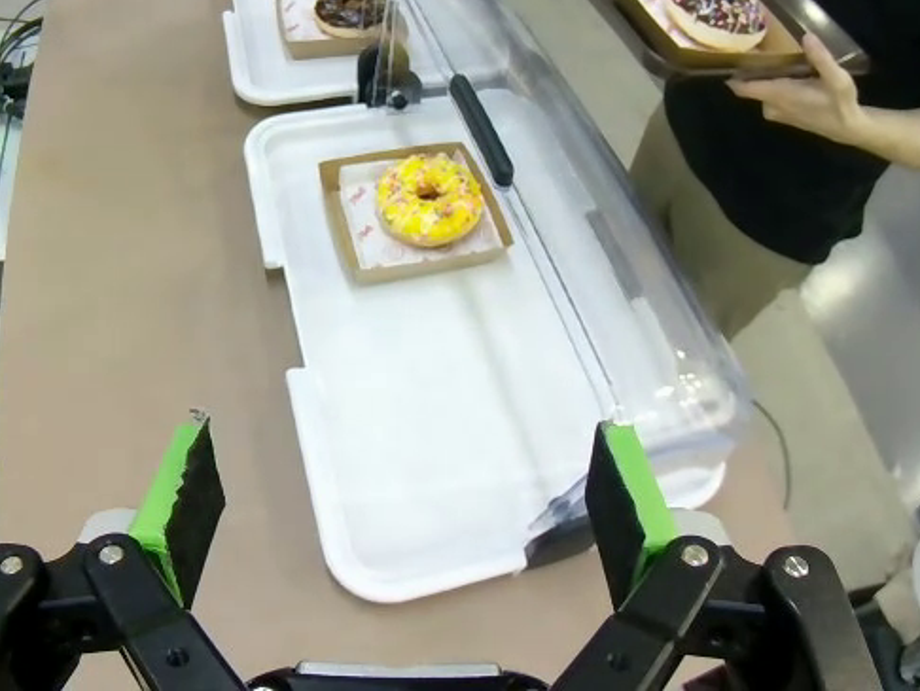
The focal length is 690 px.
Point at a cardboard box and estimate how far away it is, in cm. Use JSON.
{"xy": [440, 260], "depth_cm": 57.2}
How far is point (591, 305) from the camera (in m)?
0.355
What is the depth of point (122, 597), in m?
0.089
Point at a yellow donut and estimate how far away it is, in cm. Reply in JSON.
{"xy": [428, 197], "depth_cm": 61.0}
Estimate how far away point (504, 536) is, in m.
0.446
